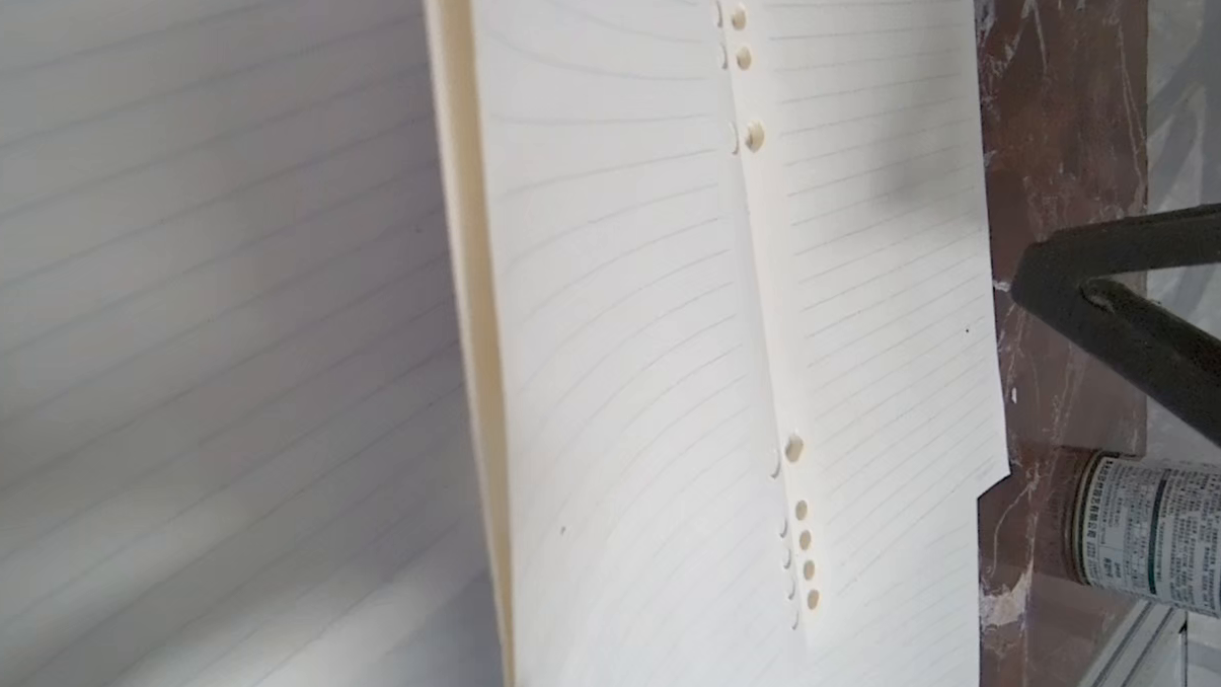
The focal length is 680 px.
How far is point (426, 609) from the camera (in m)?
0.143
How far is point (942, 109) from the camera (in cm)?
25.4
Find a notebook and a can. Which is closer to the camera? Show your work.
Notebook: at (276, 317), depth ≈ 11.9 cm
Can: at (1167, 528), depth ≈ 34.4 cm
Comparison: 11.9 < 34.4
Closer: notebook
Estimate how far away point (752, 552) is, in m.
0.197
